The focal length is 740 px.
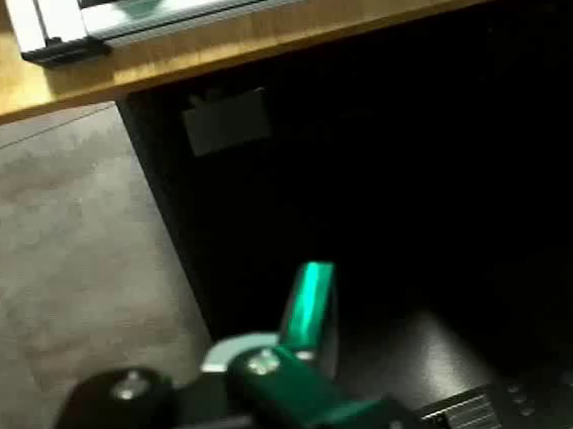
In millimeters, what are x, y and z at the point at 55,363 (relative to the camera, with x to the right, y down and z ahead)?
(-388, 256, 1338)

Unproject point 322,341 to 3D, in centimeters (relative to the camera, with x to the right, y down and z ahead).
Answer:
(0.7, 2.3, 13.2)

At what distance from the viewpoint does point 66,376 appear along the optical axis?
4.384 feet

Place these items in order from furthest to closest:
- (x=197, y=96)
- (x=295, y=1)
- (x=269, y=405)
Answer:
(x=197, y=96)
(x=295, y=1)
(x=269, y=405)

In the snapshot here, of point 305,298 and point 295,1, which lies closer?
point 305,298

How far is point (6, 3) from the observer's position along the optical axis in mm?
407

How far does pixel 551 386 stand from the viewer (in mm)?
473

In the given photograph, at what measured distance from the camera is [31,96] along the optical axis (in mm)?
436

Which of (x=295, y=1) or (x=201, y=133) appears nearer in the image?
(x=295, y=1)

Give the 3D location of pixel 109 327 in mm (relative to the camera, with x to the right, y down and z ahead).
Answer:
(-297, 194, 1328)

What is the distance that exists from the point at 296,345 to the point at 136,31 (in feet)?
1.045

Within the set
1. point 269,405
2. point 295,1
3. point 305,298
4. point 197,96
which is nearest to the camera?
point 269,405

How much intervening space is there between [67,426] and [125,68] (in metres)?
0.349

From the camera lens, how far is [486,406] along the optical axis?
48.1cm

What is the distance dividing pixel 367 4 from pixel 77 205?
3.259 ft

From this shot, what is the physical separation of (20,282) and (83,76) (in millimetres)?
984

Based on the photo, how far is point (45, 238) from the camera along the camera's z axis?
1333 mm

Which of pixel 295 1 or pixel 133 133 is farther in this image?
pixel 133 133

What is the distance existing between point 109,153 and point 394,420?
4.175ft

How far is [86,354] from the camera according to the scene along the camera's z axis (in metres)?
1.332

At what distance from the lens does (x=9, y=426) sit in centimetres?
134.8

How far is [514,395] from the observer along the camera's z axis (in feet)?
1.571

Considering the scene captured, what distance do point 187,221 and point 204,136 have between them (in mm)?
148
